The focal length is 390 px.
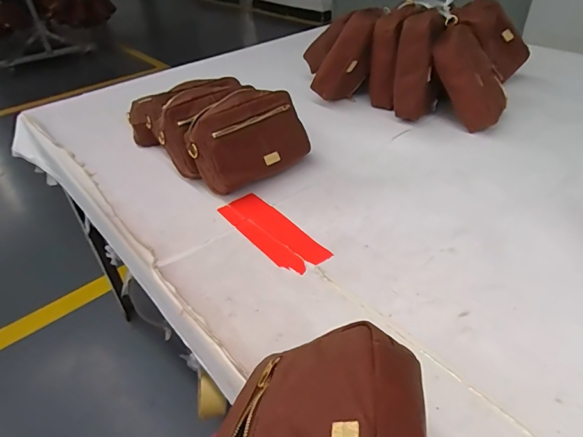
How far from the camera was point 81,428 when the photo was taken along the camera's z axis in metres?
1.42

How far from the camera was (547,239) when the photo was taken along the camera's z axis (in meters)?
0.52

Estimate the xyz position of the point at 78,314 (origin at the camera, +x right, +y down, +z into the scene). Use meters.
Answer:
(-0.807, 0.363, 1.477)

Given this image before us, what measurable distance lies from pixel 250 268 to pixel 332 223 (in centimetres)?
14.0

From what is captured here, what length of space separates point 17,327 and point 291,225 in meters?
1.36

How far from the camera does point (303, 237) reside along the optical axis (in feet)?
1.80

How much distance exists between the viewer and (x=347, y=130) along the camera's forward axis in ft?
2.56

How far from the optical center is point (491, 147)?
0.75m

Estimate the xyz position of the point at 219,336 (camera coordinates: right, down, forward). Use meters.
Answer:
(-0.078, 0.128, 0.422)

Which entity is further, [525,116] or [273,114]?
[525,116]

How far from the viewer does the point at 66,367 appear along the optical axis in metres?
1.42

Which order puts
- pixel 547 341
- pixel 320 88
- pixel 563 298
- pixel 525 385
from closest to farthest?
pixel 525 385, pixel 547 341, pixel 563 298, pixel 320 88

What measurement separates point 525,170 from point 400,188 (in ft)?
0.80

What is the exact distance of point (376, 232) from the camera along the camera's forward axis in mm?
559

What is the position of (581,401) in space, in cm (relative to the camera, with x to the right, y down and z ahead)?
(26.8, 16.9, 36.0)

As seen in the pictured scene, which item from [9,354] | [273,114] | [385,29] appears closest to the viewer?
[273,114]

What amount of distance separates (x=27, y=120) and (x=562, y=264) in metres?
1.06

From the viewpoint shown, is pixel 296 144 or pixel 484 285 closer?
pixel 484 285

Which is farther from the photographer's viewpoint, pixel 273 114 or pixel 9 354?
pixel 9 354

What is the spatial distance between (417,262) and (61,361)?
4.719 feet

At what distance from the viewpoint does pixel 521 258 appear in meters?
0.50

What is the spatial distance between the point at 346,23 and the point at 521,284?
632mm

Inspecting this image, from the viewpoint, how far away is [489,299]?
0.45m
